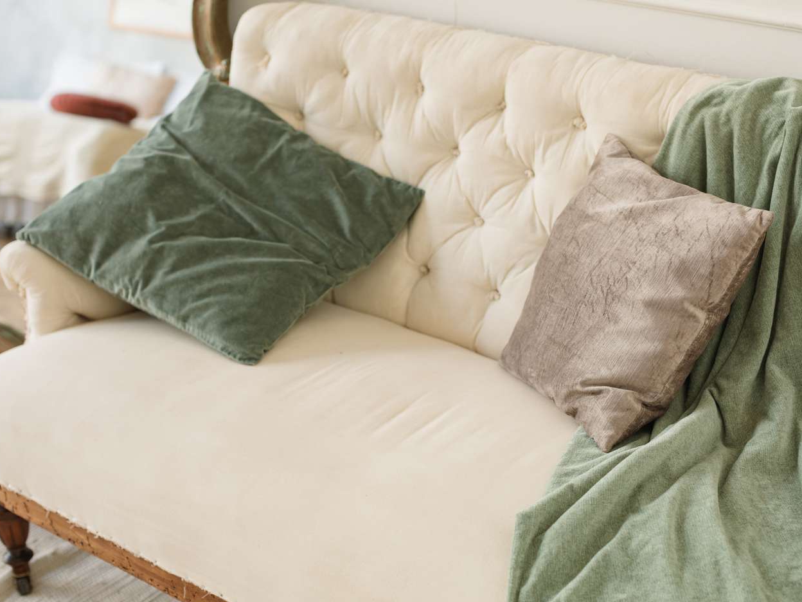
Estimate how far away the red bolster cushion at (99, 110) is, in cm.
220.7
